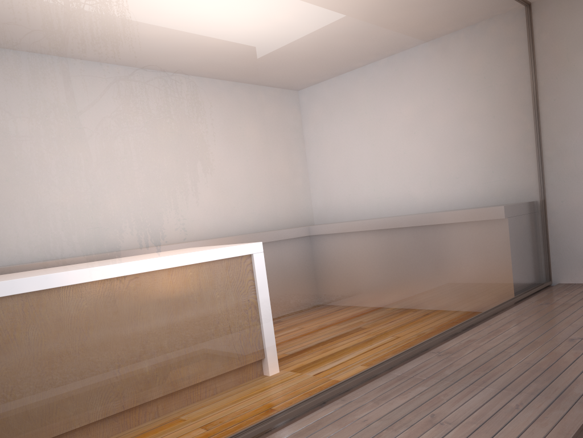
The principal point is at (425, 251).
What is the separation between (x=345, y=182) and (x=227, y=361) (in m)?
0.99

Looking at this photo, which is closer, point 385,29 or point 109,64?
point 109,64

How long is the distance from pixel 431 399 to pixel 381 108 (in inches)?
60.4

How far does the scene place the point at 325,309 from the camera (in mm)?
2255

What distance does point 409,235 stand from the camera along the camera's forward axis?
2.76 metres

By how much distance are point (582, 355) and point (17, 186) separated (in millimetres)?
2333

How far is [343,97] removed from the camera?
93.5 inches

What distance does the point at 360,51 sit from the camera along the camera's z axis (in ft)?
8.13

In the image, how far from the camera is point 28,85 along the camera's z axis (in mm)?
1391

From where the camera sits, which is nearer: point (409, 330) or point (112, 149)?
point (112, 149)

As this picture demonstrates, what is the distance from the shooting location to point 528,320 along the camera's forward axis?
10.4ft

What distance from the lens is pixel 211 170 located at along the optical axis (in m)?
1.83

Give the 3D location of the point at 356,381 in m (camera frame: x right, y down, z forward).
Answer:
(-0.34, 0.65, 2.39)

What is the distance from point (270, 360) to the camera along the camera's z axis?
2014 millimetres

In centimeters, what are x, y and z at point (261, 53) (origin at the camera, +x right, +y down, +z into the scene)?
(-71, -83, 201)

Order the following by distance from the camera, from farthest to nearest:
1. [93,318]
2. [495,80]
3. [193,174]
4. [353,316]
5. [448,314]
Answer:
1. [495,80]
2. [448,314]
3. [353,316]
4. [193,174]
5. [93,318]

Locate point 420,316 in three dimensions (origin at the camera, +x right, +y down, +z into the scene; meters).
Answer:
(-0.03, 0.39, 2.83)

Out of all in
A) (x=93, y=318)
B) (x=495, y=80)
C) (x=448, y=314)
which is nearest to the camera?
(x=93, y=318)

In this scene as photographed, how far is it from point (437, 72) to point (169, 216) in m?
1.92

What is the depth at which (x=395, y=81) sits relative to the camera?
2.70m

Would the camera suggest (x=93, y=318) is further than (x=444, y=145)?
No

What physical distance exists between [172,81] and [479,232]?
85.4 inches

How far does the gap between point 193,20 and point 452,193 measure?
1.77 m
